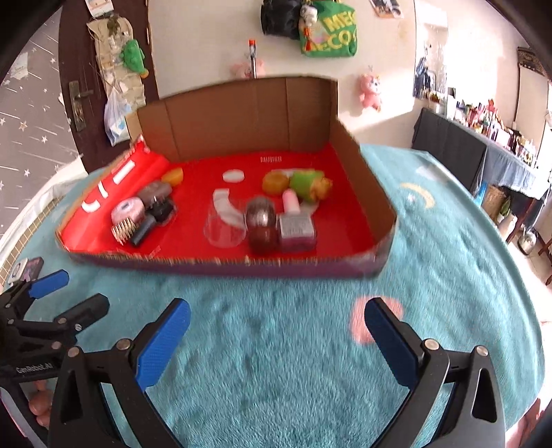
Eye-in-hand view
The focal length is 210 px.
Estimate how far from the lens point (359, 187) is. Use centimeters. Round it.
Its depth is about 19 centimeters.

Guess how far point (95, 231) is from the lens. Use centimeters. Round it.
The camera is 21 centimeters from point (95, 231).

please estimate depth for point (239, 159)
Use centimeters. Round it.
About 35 centimeters.

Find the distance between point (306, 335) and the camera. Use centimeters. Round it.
Maybe 14 centimeters.

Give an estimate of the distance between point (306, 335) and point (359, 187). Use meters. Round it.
They're about 0.14 meters apart.

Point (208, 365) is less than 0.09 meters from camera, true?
no

